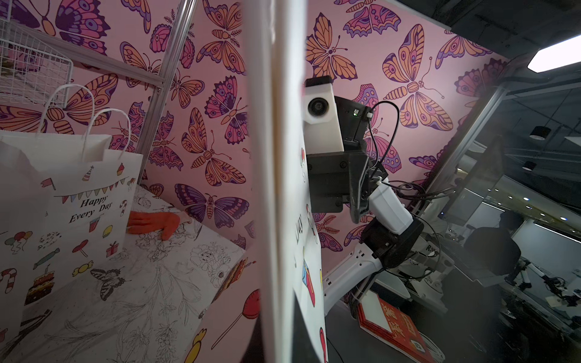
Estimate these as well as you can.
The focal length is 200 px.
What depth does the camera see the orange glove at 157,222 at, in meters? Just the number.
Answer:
0.678
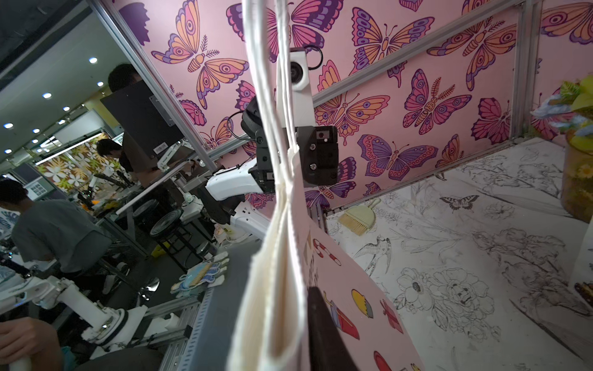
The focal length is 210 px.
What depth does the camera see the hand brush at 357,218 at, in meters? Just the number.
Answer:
0.736
